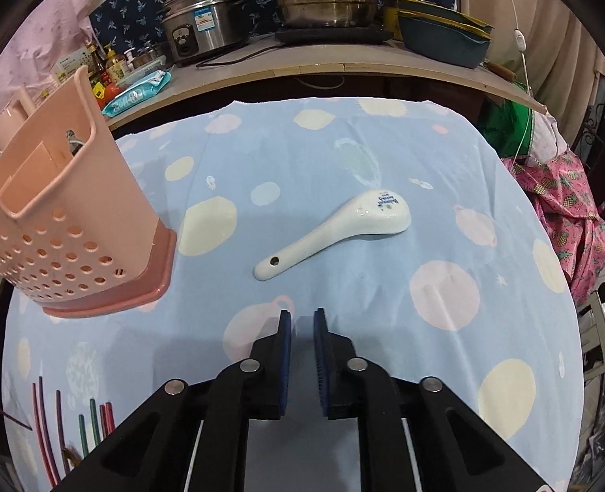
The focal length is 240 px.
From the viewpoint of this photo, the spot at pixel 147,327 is 0.130 m away.
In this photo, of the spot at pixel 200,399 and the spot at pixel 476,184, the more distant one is the spot at pixel 476,184.
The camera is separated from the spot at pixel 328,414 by 0.063 m.
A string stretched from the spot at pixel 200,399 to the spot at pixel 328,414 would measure 0.042 m.
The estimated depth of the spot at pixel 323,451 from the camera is 0.086 m.
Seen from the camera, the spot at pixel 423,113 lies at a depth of 0.250 m.
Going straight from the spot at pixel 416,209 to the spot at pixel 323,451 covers 0.163 m.
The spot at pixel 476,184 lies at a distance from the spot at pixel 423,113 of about 0.136 m.
